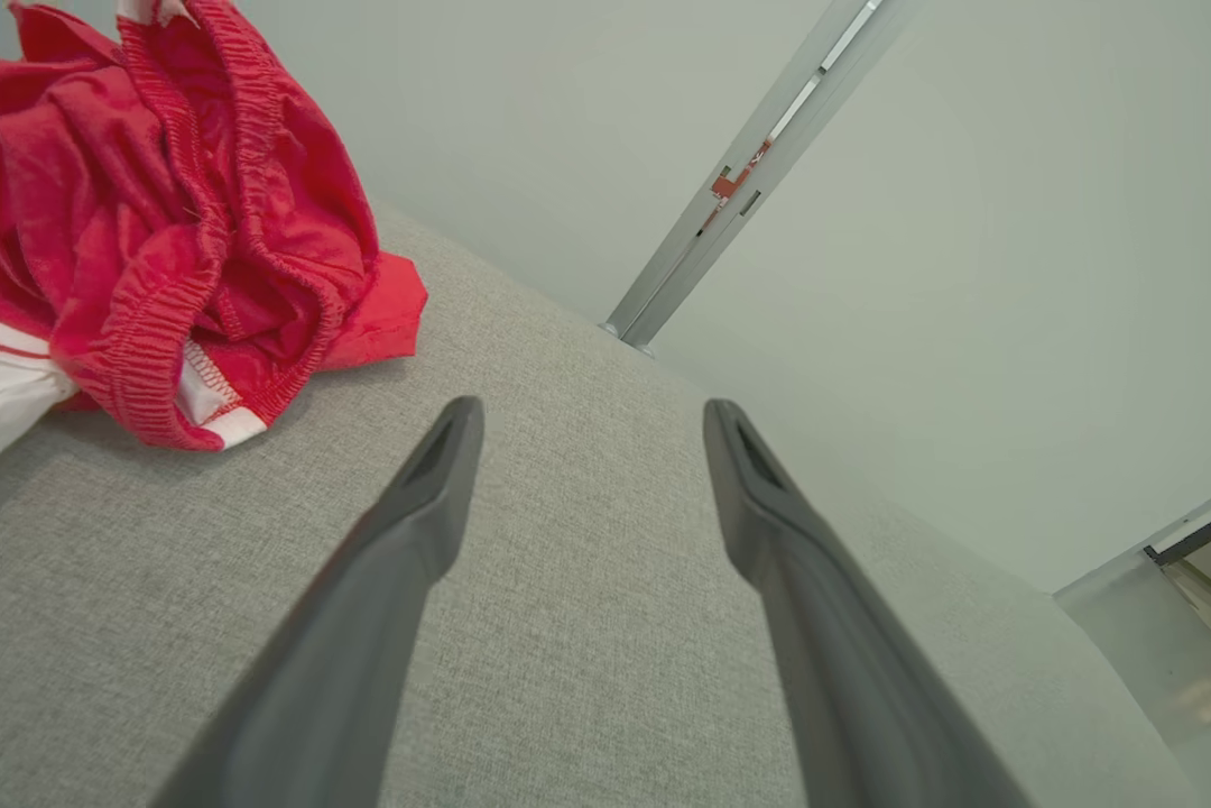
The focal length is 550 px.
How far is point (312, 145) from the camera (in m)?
0.225
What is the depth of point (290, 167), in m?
0.223
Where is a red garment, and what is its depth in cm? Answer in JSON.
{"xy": [140, 220], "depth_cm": 18.1}
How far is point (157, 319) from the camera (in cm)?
16.6
